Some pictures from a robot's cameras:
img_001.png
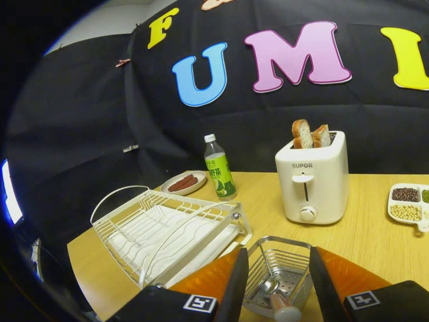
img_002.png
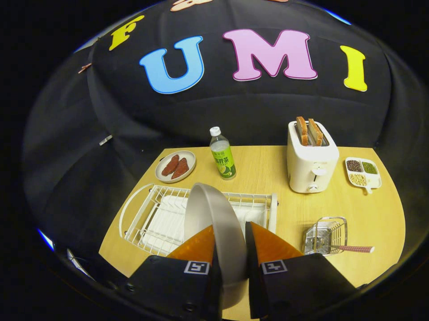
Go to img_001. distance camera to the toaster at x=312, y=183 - 27.7 centimeters
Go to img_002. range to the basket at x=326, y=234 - 23.7 centimeters
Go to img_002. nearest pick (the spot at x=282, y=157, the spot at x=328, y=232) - the spot at x=328, y=232
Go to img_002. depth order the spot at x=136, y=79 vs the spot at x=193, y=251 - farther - the spot at x=136, y=79
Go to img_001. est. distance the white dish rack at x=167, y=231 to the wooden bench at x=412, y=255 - 53.4 centimeters
